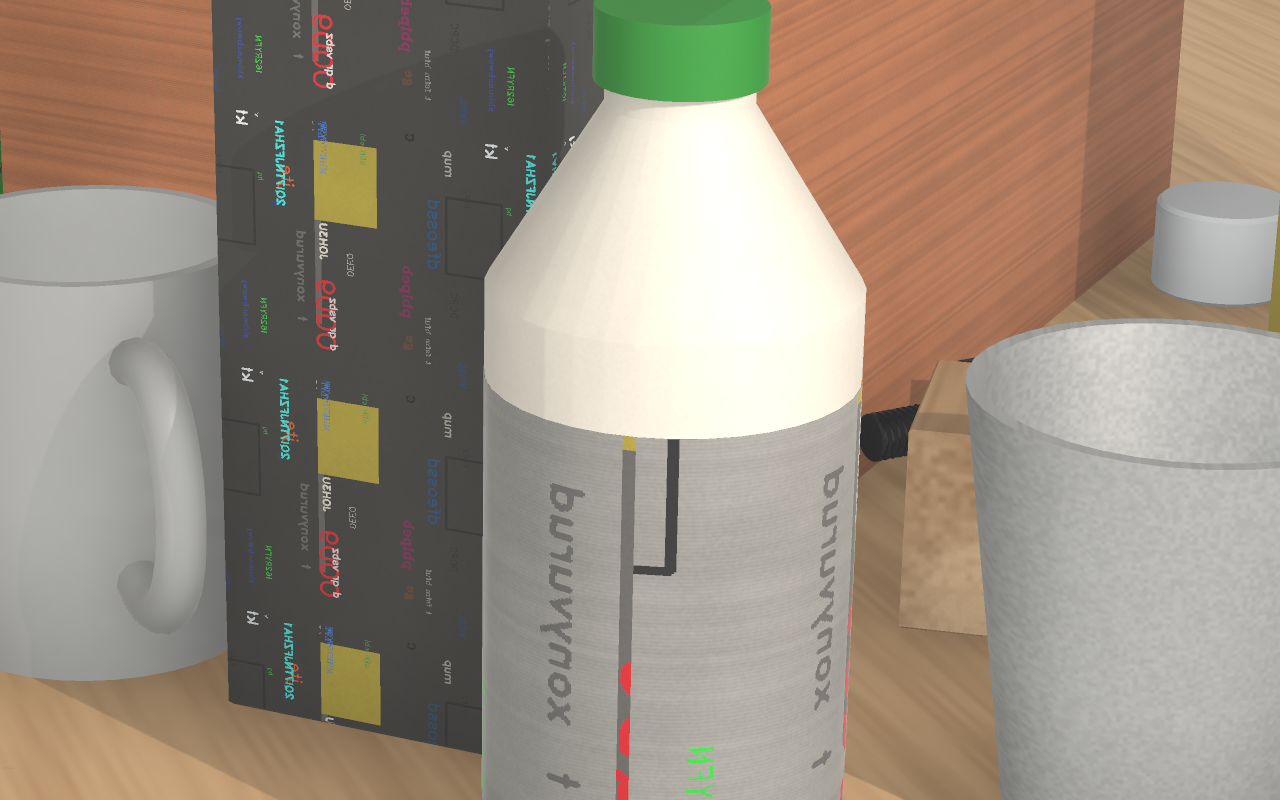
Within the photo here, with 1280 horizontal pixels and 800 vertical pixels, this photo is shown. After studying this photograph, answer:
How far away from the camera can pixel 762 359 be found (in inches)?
22.00

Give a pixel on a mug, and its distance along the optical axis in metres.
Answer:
(102,429), 0.675 metres

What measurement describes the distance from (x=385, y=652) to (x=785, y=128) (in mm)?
150

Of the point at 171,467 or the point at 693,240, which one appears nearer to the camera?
the point at 693,240

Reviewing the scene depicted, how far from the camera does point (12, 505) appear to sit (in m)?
0.682

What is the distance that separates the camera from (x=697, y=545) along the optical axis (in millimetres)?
567

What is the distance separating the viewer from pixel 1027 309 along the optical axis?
90.0 centimetres

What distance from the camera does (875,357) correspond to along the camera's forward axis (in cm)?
80.4

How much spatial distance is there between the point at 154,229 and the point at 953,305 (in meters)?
0.220

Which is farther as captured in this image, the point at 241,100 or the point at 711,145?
the point at 241,100

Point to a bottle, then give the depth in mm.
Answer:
(671, 442), 560 mm

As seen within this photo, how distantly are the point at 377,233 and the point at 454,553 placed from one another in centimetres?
6.5

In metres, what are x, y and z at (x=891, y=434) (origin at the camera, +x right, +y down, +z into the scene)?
(0.059, 0.008, 0.790)

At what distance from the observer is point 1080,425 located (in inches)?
25.56

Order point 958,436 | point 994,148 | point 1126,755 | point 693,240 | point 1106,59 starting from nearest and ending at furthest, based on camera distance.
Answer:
point 693,240 < point 1126,755 < point 958,436 < point 994,148 < point 1106,59

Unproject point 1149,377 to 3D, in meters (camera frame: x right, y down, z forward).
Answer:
(0.098, -0.004, 0.650)

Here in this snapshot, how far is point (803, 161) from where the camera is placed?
29.23 inches

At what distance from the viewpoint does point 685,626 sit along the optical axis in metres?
0.572

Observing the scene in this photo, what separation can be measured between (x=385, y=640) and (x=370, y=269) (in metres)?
0.077
